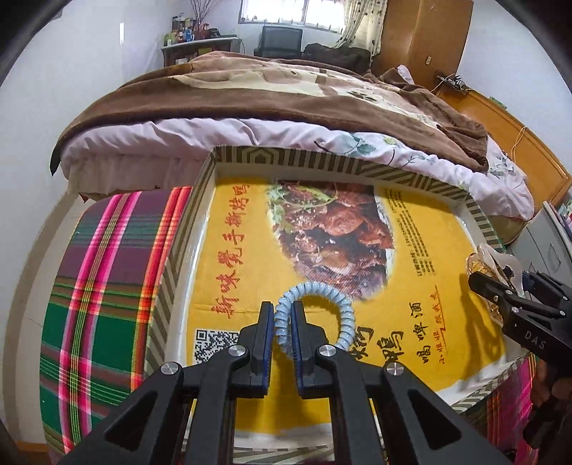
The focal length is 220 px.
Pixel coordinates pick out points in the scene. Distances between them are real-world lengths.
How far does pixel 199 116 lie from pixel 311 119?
0.255 meters

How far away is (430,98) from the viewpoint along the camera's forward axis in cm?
96.9

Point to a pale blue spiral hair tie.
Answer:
(331, 302)

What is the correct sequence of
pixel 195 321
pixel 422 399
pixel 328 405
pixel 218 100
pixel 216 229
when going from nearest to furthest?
pixel 422 399
pixel 328 405
pixel 195 321
pixel 216 229
pixel 218 100

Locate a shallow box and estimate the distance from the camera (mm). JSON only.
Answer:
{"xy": [279, 159], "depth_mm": 201}

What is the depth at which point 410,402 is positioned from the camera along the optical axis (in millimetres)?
46

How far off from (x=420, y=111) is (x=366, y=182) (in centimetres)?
127.3

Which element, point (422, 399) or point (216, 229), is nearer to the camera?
point (422, 399)

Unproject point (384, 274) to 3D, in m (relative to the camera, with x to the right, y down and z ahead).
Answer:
(0.080, 0.019, 0.160)

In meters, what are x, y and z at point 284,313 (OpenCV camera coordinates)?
(0.001, 0.036, 0.122)

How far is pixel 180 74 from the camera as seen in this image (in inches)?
21.68

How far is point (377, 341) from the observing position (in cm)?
12.9

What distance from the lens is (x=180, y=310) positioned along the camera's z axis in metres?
0.126

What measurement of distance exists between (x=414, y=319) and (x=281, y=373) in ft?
0.346

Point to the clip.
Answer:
(490,263)

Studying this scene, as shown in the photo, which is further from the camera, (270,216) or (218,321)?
(270,216)

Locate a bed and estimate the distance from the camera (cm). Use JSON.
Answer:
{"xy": [286, 107], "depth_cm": 46.1}

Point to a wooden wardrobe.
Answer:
(422, 39)

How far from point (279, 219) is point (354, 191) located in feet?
0.310

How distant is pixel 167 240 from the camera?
0.531 feet

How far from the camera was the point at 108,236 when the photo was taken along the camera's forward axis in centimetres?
15.5

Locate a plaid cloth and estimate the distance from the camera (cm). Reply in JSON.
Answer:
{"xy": [107, 286], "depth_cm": 13.0}

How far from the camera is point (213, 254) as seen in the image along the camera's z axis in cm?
15.7
